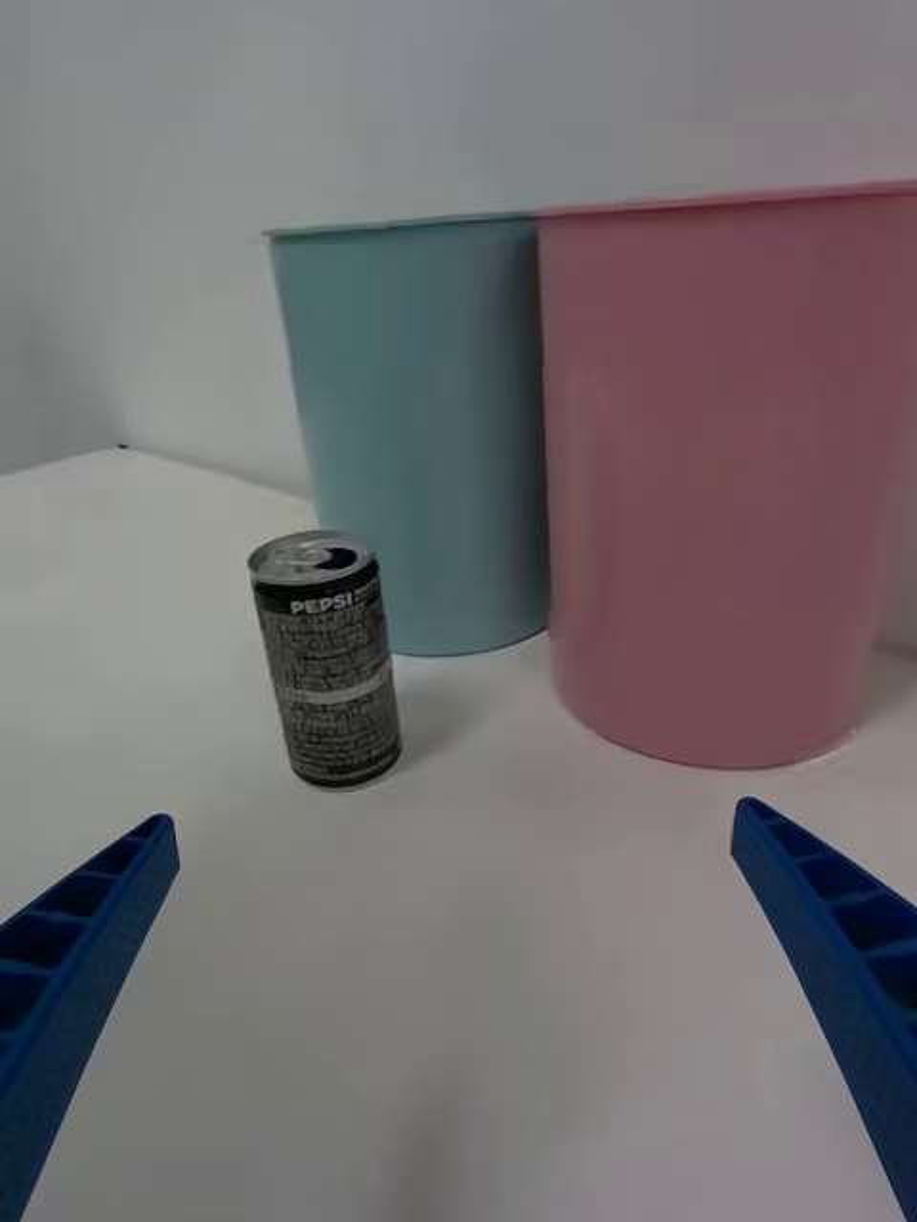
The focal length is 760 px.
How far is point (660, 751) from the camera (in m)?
0.328
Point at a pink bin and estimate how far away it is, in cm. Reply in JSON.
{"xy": [734, 461], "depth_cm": 25.7}
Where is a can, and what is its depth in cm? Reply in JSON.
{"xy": [325, 663], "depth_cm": 29.9}
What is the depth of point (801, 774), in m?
0.316
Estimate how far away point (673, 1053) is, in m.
0.216
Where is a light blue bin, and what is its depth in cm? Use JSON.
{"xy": [409, 430], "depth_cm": 36.5}
